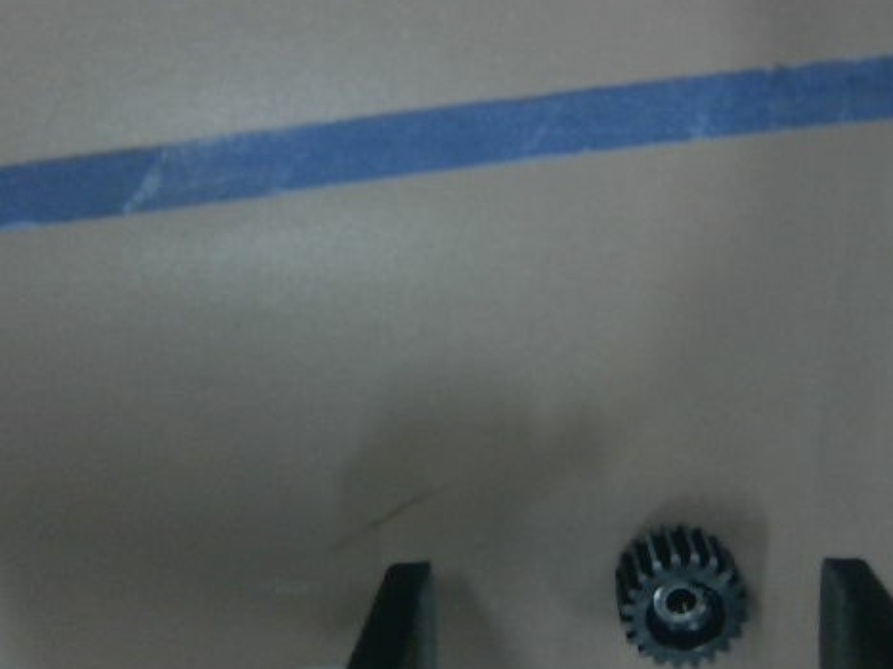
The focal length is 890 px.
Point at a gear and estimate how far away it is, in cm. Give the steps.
Position in the image: (679, 585)
Edges: (654, 533), (704, 659)
Size in pixels = √((704 - 654)² + (659 - 533)²) = 136 px
Real size ≈ 2.4 cm
Distance = focal length · real size / size in pixels = 890 · 2.4 / 136 = 15.7 cm
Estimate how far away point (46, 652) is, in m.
0.158
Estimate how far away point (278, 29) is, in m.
0.137
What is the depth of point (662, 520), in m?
0.157
